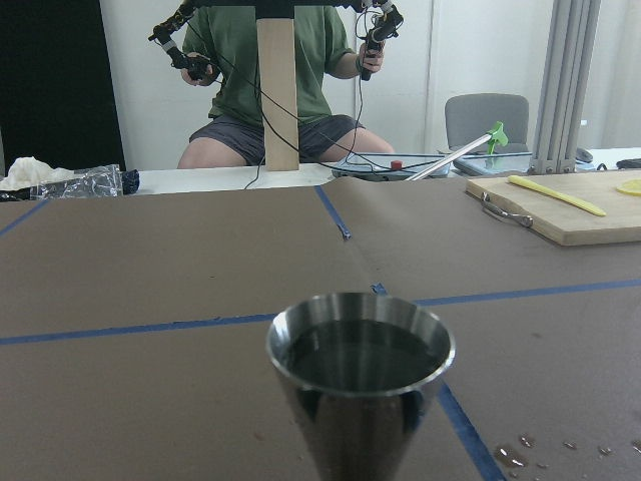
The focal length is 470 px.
> Which is the far one, the spot at x=340, y=147 or the spot at x=272, y=465?
The spot at x=340, y=147.
> How far does the spot at x=245, y=267 lie from the point of view of this shot?
Around 45.3 cm.
> distance camera the spot at x=129, y=294
That's 40.4 cm.
> How much distance lies between the spot at x=551, y=403 and the spot at x=94, y=422, point to point?
approx 25.8 cm
> Let me check the distance from the spot at x=245, y=267 to the spot at x=340, y=147.
Straight line: 118.2 cm.
> For the log: distance between the spot at x=129, y=294 and the spot at x=272, y=465?
I get 23.5 cm.
